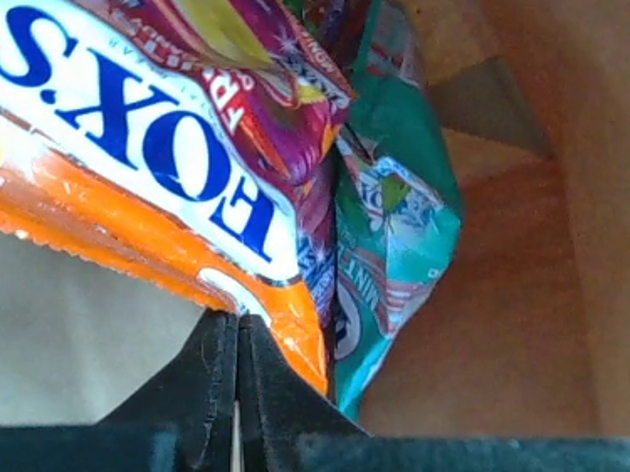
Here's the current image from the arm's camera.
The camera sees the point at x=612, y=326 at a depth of 0.259 m.
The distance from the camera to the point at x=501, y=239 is 0.336 m.
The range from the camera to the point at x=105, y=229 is 0.117 m.
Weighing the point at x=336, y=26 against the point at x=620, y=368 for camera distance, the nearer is the point at x=620, y=368.
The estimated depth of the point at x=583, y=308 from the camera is 0.283 m.
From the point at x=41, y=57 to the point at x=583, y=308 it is 0.240 m.
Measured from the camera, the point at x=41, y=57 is 0.116 m away.
